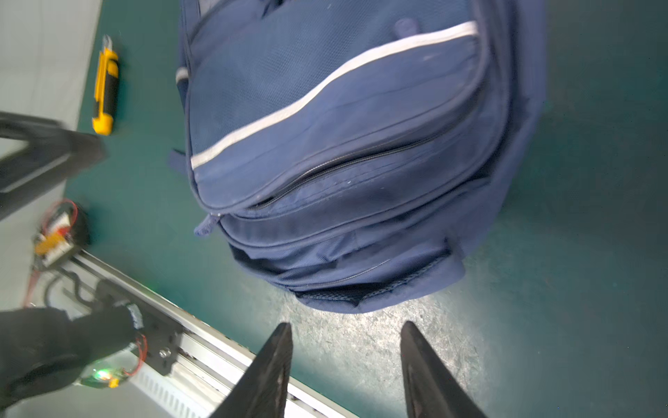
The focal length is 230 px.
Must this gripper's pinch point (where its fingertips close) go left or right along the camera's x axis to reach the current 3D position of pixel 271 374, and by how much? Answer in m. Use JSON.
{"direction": "left", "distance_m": 0.023}

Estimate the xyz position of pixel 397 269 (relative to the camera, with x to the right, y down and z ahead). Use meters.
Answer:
(0.043, 0.050, 0.188)

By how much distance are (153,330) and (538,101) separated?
0.508 metres

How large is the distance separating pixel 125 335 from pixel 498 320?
0.476m

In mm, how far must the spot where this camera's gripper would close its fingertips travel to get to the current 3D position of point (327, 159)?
98

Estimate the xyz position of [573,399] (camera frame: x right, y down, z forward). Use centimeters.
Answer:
(19.6, 15.9, 20.0)

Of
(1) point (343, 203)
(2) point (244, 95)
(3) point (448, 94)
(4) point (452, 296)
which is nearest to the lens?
(3) point (448, 94)

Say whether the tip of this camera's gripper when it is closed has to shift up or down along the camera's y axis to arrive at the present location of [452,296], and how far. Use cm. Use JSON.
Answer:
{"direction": "down", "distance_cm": 3.8}

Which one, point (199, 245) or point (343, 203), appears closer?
point (343, 203)

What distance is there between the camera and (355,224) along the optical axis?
162 mm

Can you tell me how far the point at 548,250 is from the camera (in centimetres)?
21.1

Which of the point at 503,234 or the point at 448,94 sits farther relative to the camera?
the point at 503,234

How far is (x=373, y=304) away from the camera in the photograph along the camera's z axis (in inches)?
7.75

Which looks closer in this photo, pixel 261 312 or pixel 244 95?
pixel 244 95

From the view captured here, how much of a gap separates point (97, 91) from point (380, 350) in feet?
1.940

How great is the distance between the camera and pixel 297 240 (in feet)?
0.573

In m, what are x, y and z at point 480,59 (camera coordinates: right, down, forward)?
(0.078, -0.077, 0.135)

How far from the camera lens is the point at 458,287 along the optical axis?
0.762 feet

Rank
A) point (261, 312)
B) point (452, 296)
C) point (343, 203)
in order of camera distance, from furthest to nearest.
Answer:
point (261, 312), point (452, 296), point (343, 203)

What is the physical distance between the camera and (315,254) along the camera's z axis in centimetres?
18.2

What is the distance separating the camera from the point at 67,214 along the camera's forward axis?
413 millimetres

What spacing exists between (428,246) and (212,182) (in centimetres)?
17.4

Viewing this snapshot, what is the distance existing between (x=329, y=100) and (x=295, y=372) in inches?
11.40

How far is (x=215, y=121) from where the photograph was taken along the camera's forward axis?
0.652ft

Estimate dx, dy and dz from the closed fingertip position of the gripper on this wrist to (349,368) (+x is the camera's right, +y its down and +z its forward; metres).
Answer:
(0.007, 0.124, 0.168)

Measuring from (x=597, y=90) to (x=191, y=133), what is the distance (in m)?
0.360

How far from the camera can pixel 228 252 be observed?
0.323 metres
